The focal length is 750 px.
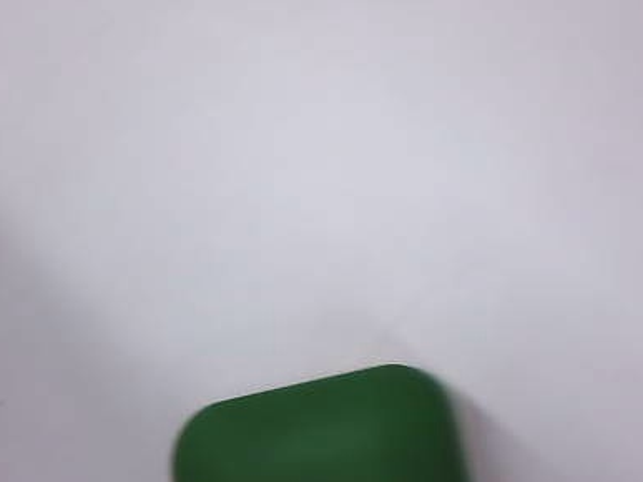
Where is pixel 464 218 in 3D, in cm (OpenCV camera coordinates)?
(5.9, -0.9, 31.2)

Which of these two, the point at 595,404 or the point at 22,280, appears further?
the point at 22,280

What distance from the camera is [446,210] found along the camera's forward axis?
0.316 m

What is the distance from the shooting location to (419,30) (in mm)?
335

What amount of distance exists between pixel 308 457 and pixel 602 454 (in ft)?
0.365

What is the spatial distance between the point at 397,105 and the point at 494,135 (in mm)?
44

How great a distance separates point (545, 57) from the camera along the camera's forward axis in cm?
31.6

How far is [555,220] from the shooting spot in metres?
0.302

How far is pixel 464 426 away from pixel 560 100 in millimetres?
137

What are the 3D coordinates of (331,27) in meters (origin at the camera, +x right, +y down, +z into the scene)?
(0.005, -0.099, 0.348)

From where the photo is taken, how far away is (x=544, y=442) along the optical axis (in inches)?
11.28

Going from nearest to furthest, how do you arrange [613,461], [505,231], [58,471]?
[613,461] → [505,231] → [58,471]

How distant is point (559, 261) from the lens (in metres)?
0.298

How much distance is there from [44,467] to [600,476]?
9.28 inches

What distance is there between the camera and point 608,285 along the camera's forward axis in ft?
0.957

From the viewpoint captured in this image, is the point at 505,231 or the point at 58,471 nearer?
the point at 505,231

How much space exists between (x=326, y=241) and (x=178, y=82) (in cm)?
11.2

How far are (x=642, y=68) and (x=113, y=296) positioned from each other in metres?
0.248

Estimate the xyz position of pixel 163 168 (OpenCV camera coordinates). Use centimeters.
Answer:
(-7.5, -3.4, 35.8)

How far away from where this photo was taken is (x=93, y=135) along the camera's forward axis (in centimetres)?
37.3

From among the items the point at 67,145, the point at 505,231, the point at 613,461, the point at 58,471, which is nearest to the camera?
the point at 613,461

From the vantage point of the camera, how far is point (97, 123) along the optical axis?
0.374 m

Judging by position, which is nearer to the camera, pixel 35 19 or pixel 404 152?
pixel 404 152
